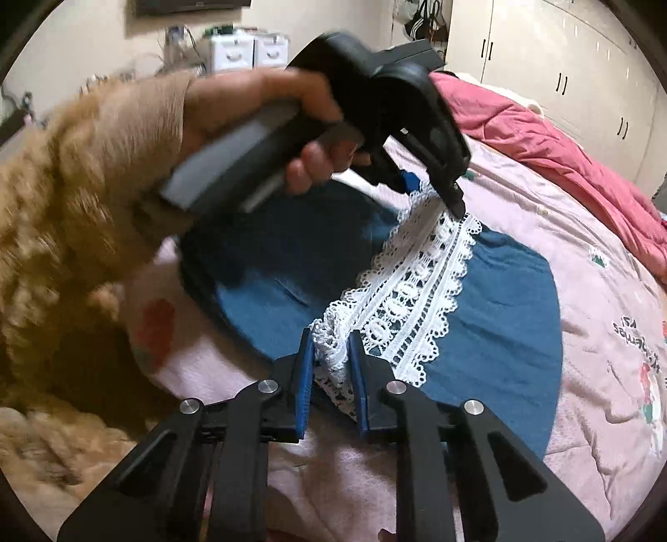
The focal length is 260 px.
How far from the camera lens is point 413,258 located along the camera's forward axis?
0.18m

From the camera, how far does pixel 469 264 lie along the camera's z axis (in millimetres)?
197

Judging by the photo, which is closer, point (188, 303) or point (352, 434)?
point (352, 434)

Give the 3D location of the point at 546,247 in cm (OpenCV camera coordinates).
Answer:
(30.5, -3.5, 27.0)

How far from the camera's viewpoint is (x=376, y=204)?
0.24m

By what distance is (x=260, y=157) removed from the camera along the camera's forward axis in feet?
0.36

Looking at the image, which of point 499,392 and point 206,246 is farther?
point 206,246

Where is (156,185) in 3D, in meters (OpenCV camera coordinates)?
(-0.080, -0.039, 0.090)

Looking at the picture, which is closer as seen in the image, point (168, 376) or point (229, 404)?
point (229, 404)

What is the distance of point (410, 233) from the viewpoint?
195 mm

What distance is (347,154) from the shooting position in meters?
0.14

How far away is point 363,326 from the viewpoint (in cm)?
14.7

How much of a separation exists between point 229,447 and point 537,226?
1.465 ft

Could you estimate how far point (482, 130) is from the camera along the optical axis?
615 millimetres

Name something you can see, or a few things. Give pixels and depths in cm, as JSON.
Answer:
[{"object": "blue pants", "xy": [501, 313], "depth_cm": 16.8}]

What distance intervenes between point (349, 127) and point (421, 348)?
141mm

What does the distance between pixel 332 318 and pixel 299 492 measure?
0.12 m

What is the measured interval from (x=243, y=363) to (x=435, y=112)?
19.2 centimetres
